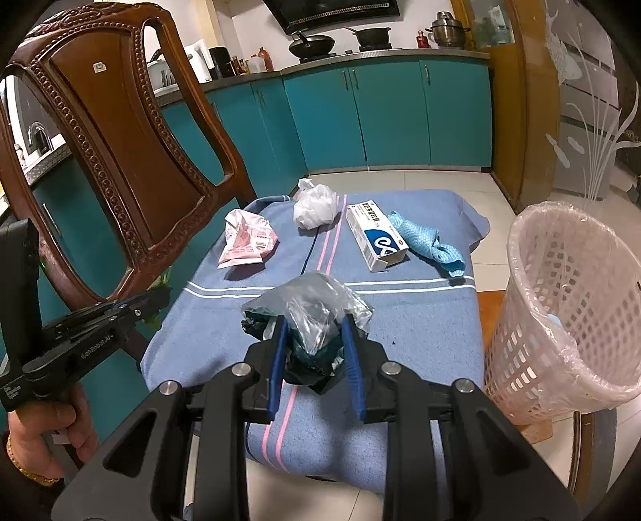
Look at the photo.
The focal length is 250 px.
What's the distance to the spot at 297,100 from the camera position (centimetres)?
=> 131.9 centimetres or so.
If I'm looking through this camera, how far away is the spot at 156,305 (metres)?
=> That's 0.169 metres.
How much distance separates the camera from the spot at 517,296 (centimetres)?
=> 16.8 centimetres, roughly.
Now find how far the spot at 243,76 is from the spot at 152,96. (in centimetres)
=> Approximately 88.1 centimetres.
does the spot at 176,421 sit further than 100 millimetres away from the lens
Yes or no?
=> no
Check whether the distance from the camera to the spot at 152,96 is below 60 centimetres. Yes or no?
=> yes
